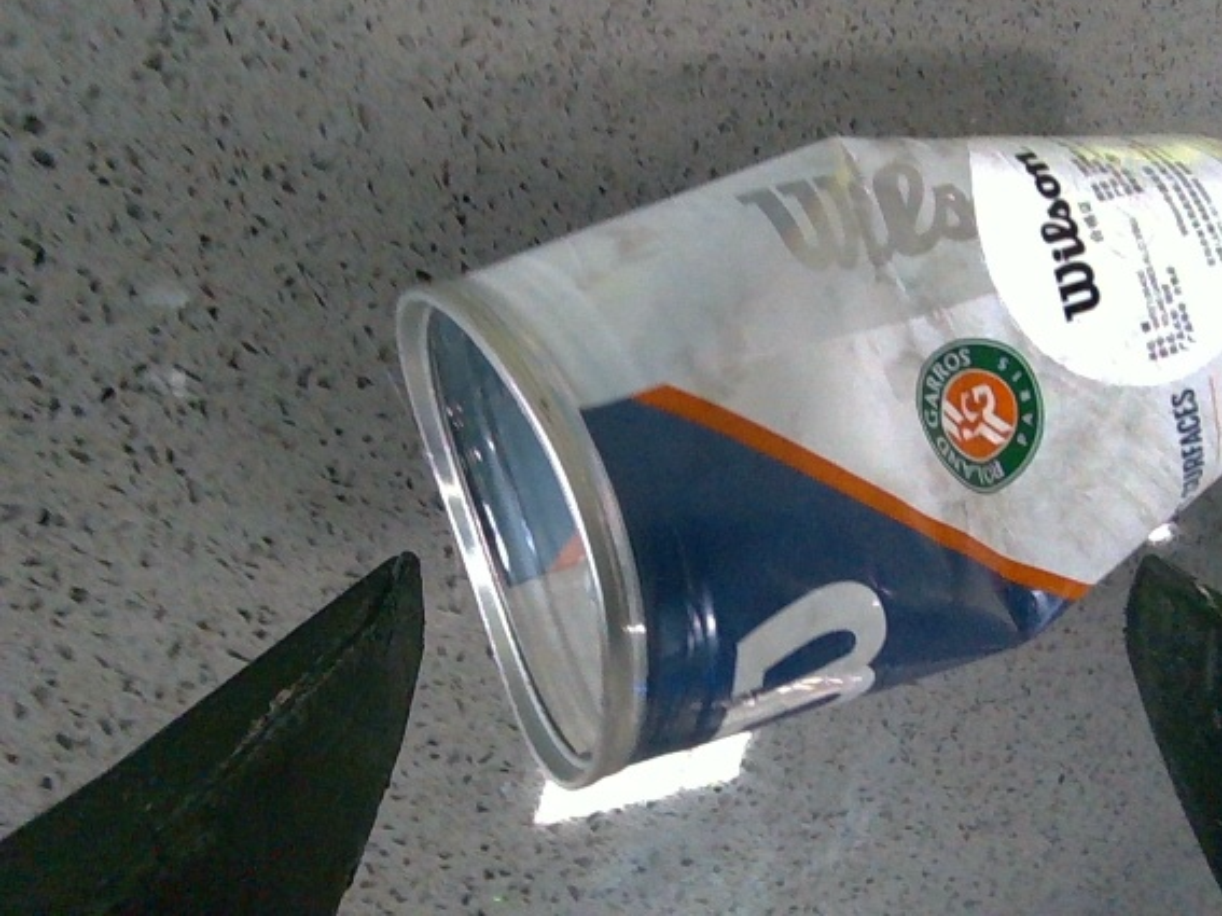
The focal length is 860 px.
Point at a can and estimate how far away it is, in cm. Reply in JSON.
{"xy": [787, 440], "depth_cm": 11.7}
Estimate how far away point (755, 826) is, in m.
0.20
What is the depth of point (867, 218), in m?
0.14
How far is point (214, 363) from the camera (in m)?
0.14
